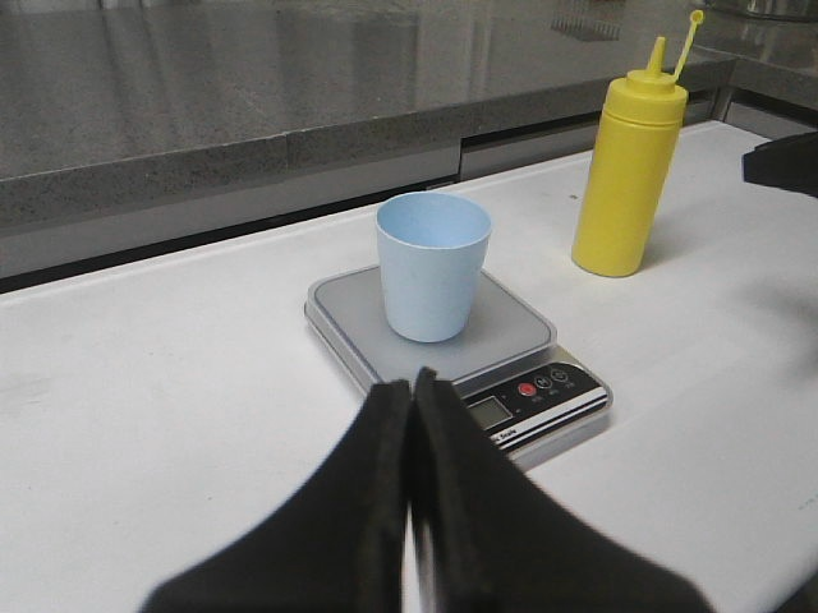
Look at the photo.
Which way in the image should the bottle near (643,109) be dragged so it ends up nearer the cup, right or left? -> left
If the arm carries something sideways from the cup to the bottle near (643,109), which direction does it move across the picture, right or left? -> right
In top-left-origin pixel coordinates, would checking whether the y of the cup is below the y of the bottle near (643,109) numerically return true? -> no
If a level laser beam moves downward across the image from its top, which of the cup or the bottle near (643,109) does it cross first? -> the bottle
